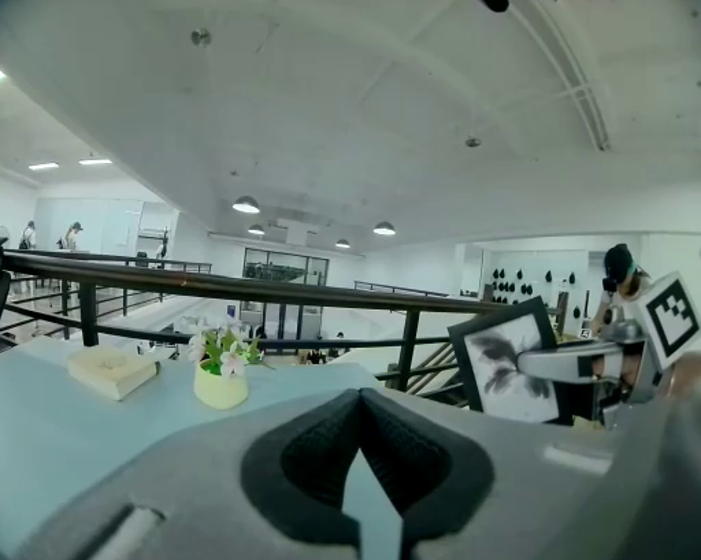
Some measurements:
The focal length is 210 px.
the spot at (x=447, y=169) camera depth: 366.6cm
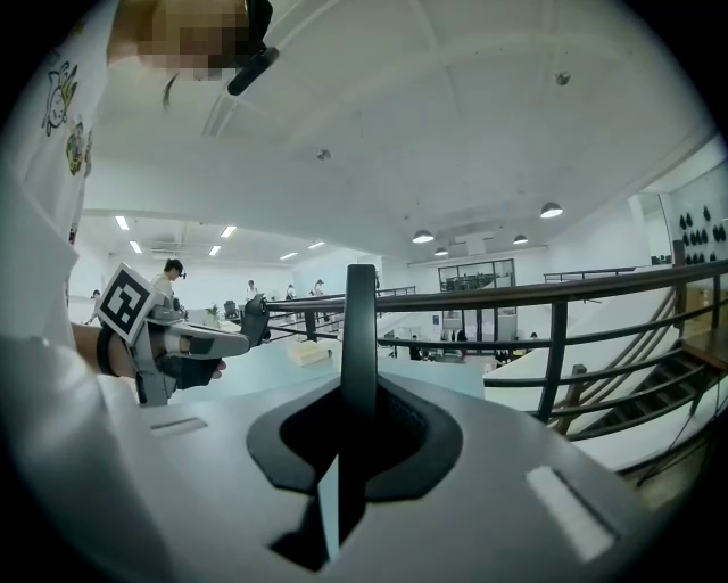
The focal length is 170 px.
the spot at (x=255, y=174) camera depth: 201.4cm
